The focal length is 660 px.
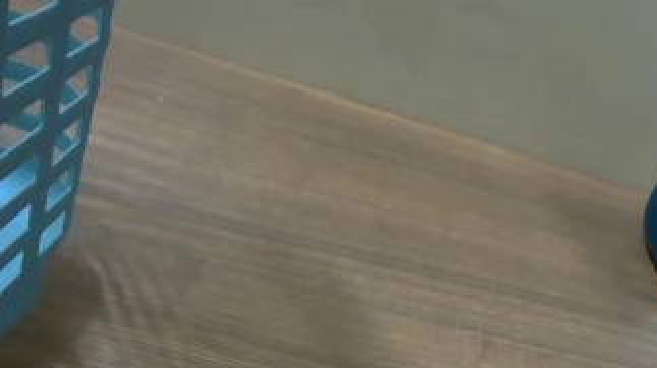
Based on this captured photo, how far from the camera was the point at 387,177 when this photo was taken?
516 millimetres

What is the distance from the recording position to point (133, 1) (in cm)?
62.2

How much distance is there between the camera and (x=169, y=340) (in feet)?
1.088

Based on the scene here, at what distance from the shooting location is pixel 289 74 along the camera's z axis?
62.7 cm

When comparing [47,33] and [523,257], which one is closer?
[47,33]

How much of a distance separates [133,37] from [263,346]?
0.378m

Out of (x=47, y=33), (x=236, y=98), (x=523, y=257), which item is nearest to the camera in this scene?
(x=47, y=33)

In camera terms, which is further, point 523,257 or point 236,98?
point 236,98

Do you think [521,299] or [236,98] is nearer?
[521,299]

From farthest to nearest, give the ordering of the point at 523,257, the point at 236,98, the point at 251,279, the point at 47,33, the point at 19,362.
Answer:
the point at 236,98 > the point at 523,257 > the point at 251,279 > the point at 19,362 > the point at 47,33

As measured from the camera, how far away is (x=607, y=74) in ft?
1.857

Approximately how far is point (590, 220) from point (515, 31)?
0.179 meters

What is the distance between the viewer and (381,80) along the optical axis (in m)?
0.612

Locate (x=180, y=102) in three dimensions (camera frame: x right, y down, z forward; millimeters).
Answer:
(-110, -62, 542)

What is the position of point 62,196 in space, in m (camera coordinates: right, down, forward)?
(-0.107, 0.005, 0.296)

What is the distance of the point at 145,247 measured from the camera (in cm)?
38.8

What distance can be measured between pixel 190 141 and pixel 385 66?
0.652 feet

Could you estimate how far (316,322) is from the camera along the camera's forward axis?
0.362 metres

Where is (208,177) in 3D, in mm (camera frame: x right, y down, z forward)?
(-76, -4, 460)

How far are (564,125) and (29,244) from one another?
46.5 cm

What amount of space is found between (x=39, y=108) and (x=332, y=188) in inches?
9.67

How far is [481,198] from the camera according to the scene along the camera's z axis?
1.725ft

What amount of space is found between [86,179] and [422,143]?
0.276m
